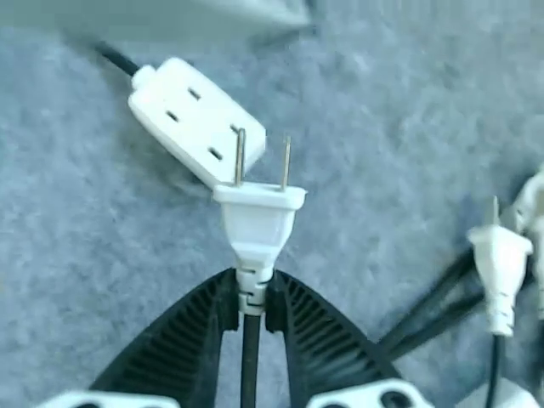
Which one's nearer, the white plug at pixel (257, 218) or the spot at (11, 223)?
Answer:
It looks like the white plug at pixel (257, 218) is nearer.
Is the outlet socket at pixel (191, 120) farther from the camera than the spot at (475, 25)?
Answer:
no
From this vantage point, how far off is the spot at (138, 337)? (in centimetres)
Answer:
Roughly 9.3 centimetres.
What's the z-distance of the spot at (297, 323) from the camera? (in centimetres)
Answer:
It's 10.0 centimetres away.
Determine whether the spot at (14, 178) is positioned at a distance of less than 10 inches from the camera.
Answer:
yes
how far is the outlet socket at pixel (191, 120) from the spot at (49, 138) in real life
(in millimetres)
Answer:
The distance is about 63 millimetres.
